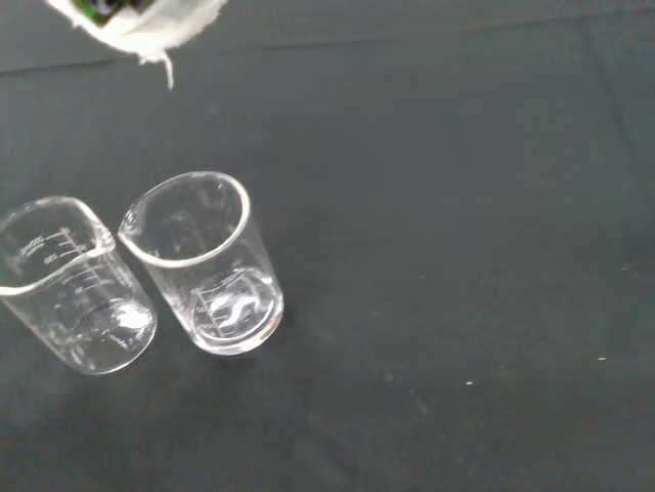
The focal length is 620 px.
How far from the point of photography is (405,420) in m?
0.342

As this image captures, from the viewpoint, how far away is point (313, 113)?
20.62 inches

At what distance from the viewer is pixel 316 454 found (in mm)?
337

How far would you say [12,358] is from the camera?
40.9cm

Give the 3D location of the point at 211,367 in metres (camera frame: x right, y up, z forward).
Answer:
(-0.072, -0.073, 0.381)

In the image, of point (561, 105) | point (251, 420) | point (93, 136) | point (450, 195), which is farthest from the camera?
point (93, 136)

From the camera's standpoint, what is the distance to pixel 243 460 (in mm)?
341

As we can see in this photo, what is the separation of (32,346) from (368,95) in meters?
0.320

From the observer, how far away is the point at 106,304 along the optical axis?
1.222 ft

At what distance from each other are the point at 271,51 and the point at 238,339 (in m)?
0.321

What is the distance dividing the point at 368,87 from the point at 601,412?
12.66 inches

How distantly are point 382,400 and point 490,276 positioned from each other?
4.23 inches

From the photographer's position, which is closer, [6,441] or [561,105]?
[6,441]

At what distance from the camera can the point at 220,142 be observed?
51.7 centimetres

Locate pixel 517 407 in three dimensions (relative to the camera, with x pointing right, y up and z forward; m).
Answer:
(0.100, -0.086, 0.338)

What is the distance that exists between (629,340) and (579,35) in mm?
299

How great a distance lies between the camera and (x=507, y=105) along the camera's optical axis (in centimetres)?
49.5

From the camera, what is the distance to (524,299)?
0.380 m

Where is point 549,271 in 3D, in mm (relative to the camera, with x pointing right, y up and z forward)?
(136, -15, 390)

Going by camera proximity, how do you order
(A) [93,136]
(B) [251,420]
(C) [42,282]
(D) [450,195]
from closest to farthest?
(C) [42,282], (B) [251,420], (D) [450,195], (A) [93,136]

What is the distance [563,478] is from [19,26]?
2.271 ft

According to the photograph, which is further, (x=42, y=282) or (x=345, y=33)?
(x=345, y=33)

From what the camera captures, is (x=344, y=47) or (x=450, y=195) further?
(x=344, y=47)
